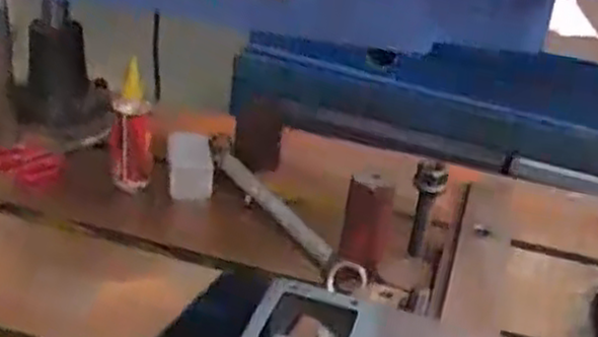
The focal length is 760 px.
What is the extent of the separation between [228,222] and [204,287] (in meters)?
0.137

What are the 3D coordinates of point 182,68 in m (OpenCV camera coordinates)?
(-0.170, -0.146, 1.125)

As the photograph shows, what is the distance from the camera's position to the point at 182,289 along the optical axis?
609mm

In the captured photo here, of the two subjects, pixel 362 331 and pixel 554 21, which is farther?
pixel 554 21

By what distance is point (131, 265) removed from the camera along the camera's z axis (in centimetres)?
63.5

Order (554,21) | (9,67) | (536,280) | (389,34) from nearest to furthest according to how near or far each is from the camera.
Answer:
1. (536,280)
2. (389,34)
3. (9,67)
4. (554,21)

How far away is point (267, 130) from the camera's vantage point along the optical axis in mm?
816

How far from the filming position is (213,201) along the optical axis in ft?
2.492

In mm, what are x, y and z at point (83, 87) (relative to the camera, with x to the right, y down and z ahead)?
(-270, -101, 969)

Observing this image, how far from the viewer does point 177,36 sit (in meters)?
1.081

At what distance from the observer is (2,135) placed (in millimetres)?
883

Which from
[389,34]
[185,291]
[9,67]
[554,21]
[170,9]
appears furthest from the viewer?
[554,21]

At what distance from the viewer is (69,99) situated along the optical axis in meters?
0.959

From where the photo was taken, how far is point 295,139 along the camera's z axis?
82.5 centimetres

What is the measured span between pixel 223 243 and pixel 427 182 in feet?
0.772

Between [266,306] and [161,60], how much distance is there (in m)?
0.701

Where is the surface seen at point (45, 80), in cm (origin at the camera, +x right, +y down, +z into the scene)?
(-30.3, -10.5, 92.3)

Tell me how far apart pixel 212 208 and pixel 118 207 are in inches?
3.53

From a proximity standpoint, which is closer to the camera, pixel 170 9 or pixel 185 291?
pixel 185 291

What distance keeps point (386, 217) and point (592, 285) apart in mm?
216

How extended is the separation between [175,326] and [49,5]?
18.80 inches

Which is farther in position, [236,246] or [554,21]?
[554,21]

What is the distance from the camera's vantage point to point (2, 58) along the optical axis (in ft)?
2.842
